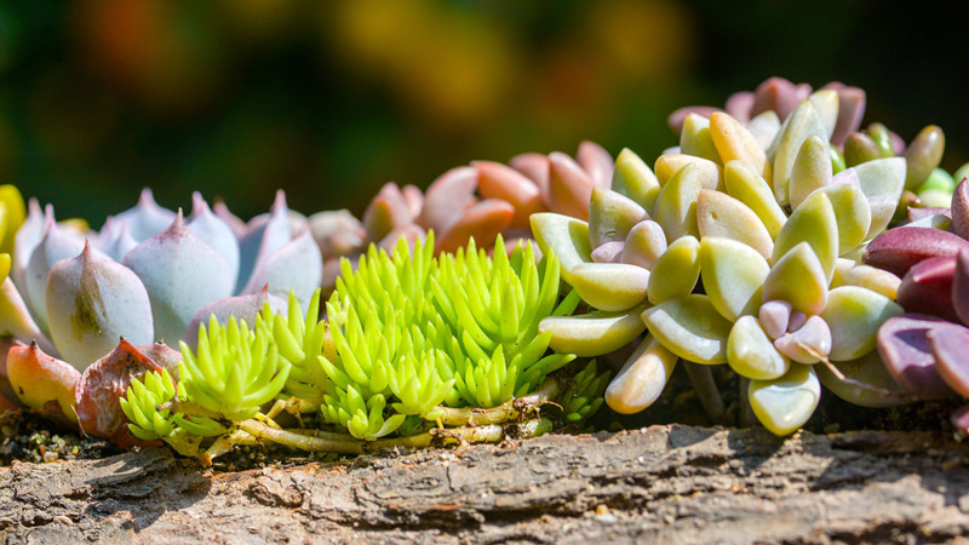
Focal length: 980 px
Give me the width of the succulent rosette @ (735, 263), please. 71 millimetres
Check whether the fleshy leaf @ (178, 277) measures more than 61 millimetres from side to side. Return a boolean. False
Measure the plant cluster @ (379, 360) for me, longest side. 95 millimetres
How long is the plant stem @ (382, 445) at its longest point? 71 millimetres
